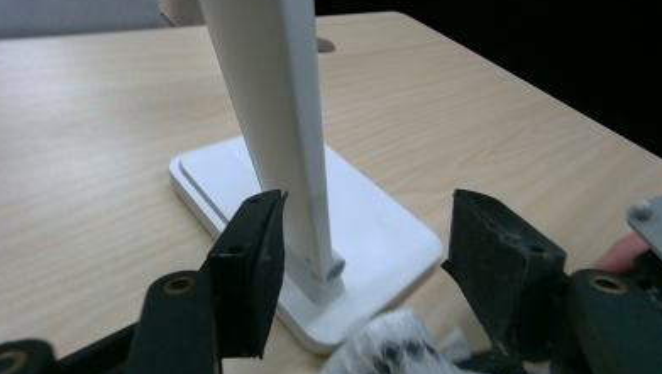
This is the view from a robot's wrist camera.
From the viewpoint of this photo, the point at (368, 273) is 22.1 cm away.
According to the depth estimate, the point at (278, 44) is 9.0 cm from the camera.
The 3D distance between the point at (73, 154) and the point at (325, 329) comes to 22.1 cm.
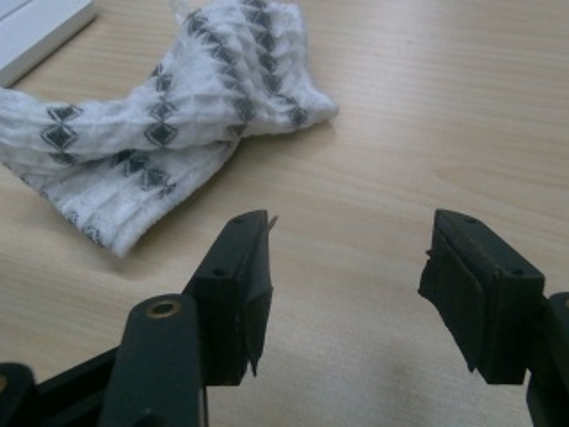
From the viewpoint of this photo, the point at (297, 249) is 16.0 cm away.
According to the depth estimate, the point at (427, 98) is 21.5 cm from the camera.
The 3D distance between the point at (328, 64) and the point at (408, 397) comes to 19.5 cm.
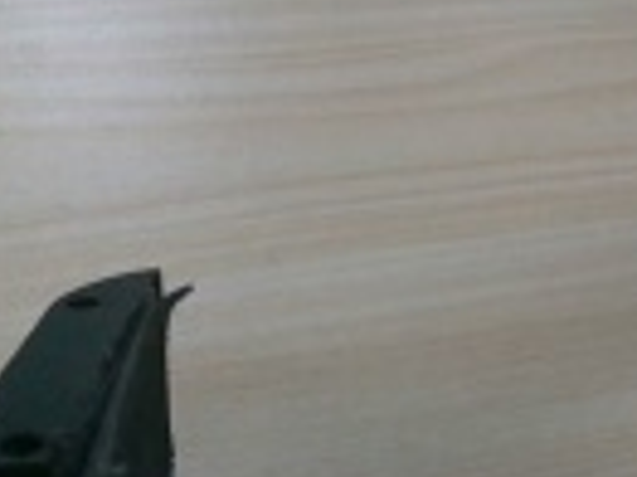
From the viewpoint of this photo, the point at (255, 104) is 22.8 cm away.
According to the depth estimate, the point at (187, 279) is 19.1 cm from the camera.
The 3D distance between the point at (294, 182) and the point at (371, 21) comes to 6.1 cm.
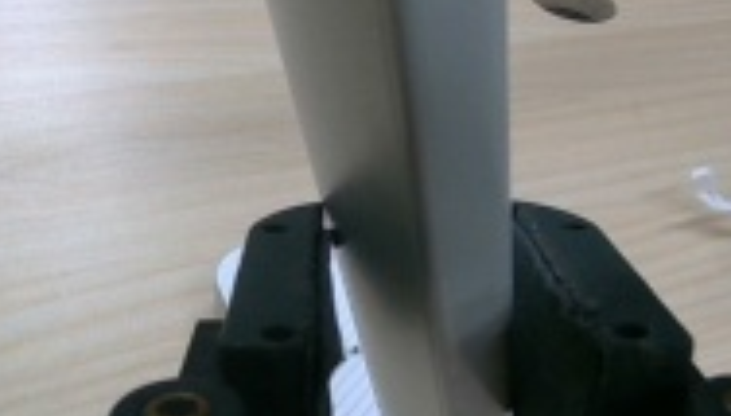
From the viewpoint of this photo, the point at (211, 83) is 37.7 cm away.
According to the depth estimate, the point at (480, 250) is 8.1 cm from the camera.
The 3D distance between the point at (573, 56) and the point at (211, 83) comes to 18.6 cm.
